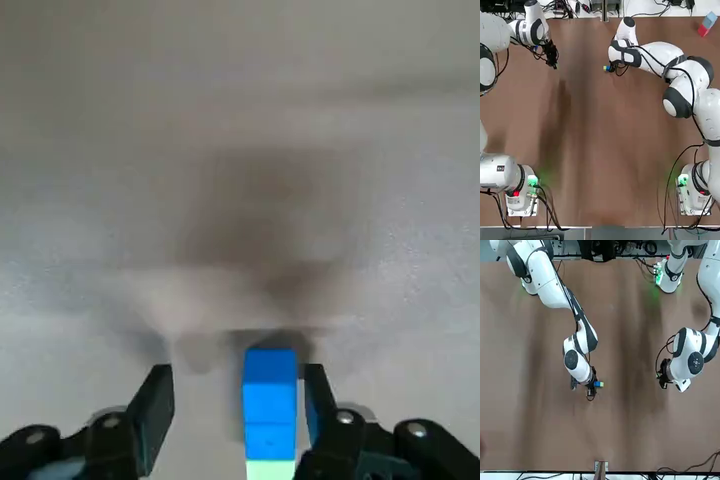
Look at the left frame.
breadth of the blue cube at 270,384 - 0.018 m.
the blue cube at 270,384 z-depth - 0.130 m.
